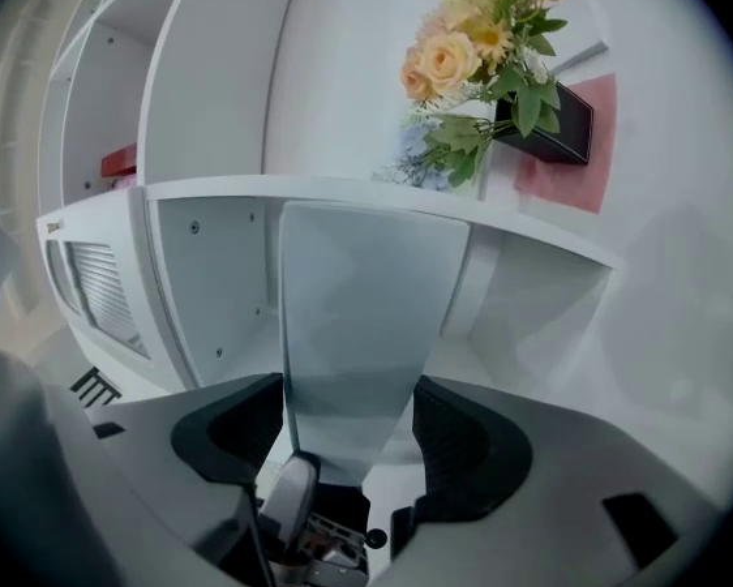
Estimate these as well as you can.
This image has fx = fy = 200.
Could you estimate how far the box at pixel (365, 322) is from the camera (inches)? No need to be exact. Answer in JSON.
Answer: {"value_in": 3}
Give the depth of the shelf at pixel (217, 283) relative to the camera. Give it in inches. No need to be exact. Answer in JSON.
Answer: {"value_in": 9}
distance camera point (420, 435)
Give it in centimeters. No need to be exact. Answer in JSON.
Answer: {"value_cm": 8}
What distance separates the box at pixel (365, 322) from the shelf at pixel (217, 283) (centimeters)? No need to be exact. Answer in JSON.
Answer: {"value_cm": 27}
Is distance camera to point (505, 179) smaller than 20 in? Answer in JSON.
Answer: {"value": true}
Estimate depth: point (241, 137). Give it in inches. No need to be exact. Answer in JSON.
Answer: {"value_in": 9}
